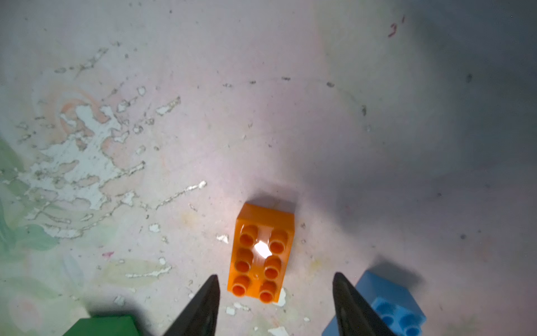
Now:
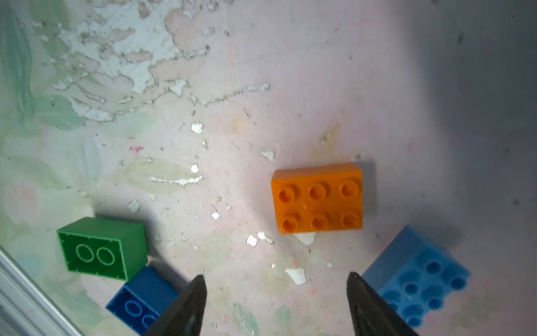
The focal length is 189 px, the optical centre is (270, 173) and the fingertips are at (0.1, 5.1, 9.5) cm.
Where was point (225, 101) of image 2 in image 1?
[172, 202]
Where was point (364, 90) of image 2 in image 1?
[290, 170]
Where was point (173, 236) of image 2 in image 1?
[160, 319]
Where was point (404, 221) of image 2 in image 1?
[361, 271]
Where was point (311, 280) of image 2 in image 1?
[294, 335]
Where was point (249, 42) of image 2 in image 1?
[178, 151]
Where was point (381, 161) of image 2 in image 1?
[325, 225]
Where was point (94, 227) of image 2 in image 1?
[91, 327]
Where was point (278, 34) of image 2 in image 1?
[201, 140]
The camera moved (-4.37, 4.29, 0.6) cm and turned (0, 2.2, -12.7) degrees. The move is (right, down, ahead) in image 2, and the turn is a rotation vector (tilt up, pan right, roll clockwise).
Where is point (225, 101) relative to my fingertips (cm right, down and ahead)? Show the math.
Same point in image 1: (172, 202)
Lens distortion: small, but non-square pixels can throw off triangulation
Estimated depth: about 11.4 cm
Right of the camera: about -2.7 cm
Down from the camera: about -4.1 cm
From the fingertips = (right, down, depth) - fingertips = (-2.7, -4.1, 11.4) - (0.1, 5.1, 9.5) = (-2.8, -9.2, 1.9) cm
Would closing now pinch that exact spot? no
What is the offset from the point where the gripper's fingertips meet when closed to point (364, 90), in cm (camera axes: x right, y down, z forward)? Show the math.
Same point in image 1: (290, 170)
Lens distortion: small
With the camera's turn undone = (290, 170) rotated by (0, -2.2, 12.7) degrees = (283, 174)
Disparity in y = 174 - 90 = 84 px
Pixels from centre = 174 - 173 = 1 px
Depth = (focal length * move down - pixels from centre * move ahead) / disparity = (189 * 4.29 - 1 * 0.6) / 84 = (810.81 - 0.6) / 84 = 810.21 / 84 = 9.6 cm
Right of the camera: about 4.7 cm
Down from the camera: about -4.0 cm
From the fingertips = (right, down, depth) - fingertips = (4.7, -4.0, 9.6) - (0.1, 5.1, 9.5) = (4.6, -9.1, 0.1) cm
Would closing now pinch that exact spot? no
